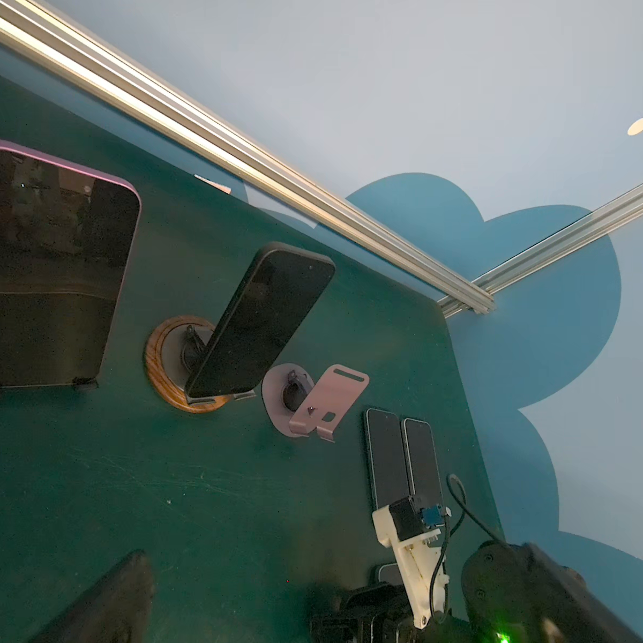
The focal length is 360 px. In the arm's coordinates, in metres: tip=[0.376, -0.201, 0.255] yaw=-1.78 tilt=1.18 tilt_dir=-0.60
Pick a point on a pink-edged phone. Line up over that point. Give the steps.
Pink-edged phone: at (53, 217)
Where the gripper would land: (90, 589)
Offset right in the image ~ -0.095 m
Offset up in the image ~ 0.153 m
Image right, in the arm's axes = (cos(yaw), sin(yaw)) = (cos(-1.78), sin(-1.78)) = (-0.208, -0.978)
Image up, in the arm's axes = (-sin(yaw), cos(yaw)) = (0.978, -0.208)
Move = offset right * image right + offset up * image up = -0.095 * (-0.208, -0.978) + 0.153 * (0.978, -0.208) = (0.169, 0.061) m
Target = tip + move = (0.376, -0.201) + (0.169, 0.061) = (0.545, -0.140) m
Distance to move = sqrt(0.169**2 + 0.061**2) = 0.180 m
Lined up before the move (within 0.02 m)? 0.180 >= 0.02, so no
